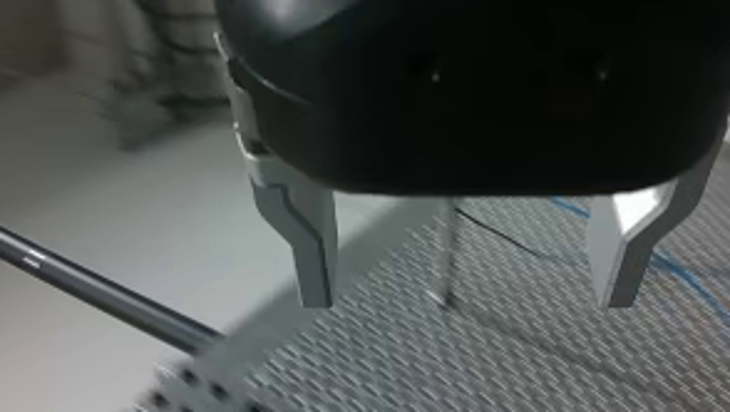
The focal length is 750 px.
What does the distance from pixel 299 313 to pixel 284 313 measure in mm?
13

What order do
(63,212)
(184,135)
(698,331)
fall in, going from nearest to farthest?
(698,331) → (63,212) → (184,135)

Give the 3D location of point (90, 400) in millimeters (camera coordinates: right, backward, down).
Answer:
(-553, -1545, 395)

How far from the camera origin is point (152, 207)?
82.02 inches

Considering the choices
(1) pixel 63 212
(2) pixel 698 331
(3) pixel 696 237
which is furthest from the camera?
(1) pixel 63 212

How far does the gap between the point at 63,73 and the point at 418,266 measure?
2515 millimetres

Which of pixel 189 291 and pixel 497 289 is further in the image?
pixel 189 291

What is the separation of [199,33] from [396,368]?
1.925 m

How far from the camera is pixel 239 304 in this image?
1.725m

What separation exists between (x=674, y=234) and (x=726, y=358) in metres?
0.186

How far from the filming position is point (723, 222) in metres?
0.783

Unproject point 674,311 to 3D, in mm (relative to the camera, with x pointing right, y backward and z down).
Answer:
(277, -659, 94)

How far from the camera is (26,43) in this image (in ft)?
9.063

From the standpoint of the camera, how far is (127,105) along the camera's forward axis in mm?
2293

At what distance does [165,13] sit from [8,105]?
0.743m

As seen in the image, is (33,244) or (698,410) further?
(33,244)

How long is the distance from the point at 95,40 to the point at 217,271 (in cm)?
130.7

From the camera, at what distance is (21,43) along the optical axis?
275.2cm

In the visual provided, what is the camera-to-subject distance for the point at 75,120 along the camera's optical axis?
2.542 metres

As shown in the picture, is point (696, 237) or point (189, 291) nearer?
point (696, 237)

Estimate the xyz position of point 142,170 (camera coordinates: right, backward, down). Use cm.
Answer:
(-64.5, -225.5, -10.3)

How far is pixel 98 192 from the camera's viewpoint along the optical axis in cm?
215.5

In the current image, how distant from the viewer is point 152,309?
0.710m
